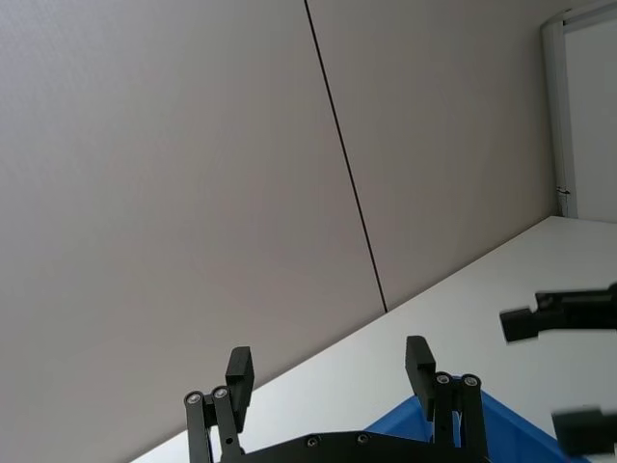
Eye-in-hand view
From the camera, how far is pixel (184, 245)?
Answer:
44.7 centimeters
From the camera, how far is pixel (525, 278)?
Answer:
58.5 centimeters
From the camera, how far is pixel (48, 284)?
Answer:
38.9 centimeters
